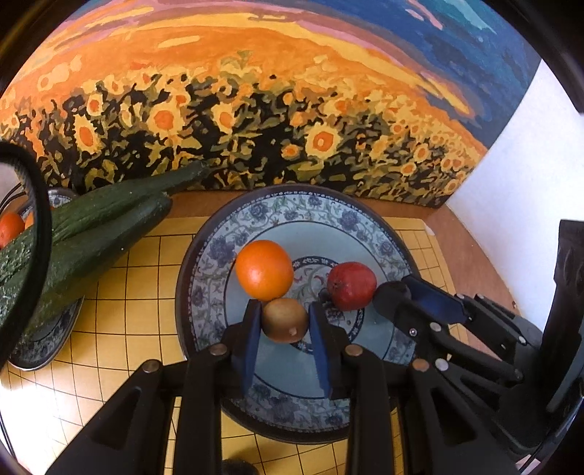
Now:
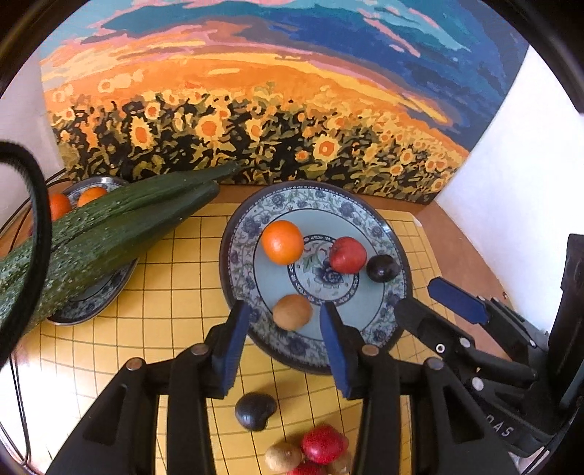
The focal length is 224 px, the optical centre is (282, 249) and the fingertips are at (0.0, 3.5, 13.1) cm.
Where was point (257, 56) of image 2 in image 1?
[224, 18]
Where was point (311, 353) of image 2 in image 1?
[301, 416]
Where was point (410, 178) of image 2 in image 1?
[423, 178]
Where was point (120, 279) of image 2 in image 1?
[69, 320]
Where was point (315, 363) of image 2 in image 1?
[306, 428]
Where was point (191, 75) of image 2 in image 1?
[136, 52]
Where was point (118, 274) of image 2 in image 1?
[67, 314]
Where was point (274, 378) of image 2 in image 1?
[256, 441]
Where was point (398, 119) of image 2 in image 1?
[415, 105]
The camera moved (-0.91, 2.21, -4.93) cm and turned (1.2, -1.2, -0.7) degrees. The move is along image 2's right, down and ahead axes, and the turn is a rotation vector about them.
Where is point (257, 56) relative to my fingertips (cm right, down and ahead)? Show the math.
Match in image 1: (224, 18)
Lens distortion: too large to triangulate
Estimated depth ≈ 11.6 cm
Right of the camera ≈ -1.8 cm
Down from the camera ≈ -13.8 cm
From the fingertips = (right, down, depth) - fingertips = (-1.8, -13.8, 11.6) - (0.0, 3.5, 13.1) = (-1.8, -17.3, -1.5) cm
Is that point where the fingertips would close? no
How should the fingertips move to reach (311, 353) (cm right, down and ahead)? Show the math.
Match in image 1: (301, 416)
Lens distortion: too large to triangulate
Estimated depth ≈ 14.8 cm
Right of the camera ≈ 2.1 cm
Down from the camera ≈ 7.5 cm
From the fingertips = (right, down, depth) - fingertips = (2.1, 7.5, 14.8) - (0.0, 3.5, 13.1) = (2.1, 4.0, 1.7) cm
Is that point where the fingertips would close? no
